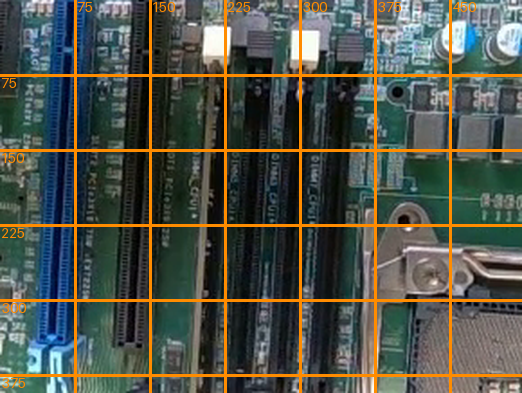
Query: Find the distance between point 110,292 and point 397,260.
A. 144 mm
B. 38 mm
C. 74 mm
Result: C
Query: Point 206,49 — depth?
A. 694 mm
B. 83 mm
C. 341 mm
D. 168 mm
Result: D
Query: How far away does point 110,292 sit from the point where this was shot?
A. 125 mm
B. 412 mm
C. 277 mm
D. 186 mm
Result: D
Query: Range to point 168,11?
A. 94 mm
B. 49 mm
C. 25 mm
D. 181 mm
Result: D
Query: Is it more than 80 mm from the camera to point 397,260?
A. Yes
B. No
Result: A
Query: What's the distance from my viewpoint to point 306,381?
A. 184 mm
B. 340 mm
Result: A
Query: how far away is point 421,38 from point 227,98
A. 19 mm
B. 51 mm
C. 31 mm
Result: B
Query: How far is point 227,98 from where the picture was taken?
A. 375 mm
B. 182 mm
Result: B
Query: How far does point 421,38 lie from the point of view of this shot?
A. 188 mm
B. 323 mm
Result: A
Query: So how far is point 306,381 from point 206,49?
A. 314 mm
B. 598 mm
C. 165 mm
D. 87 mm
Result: D
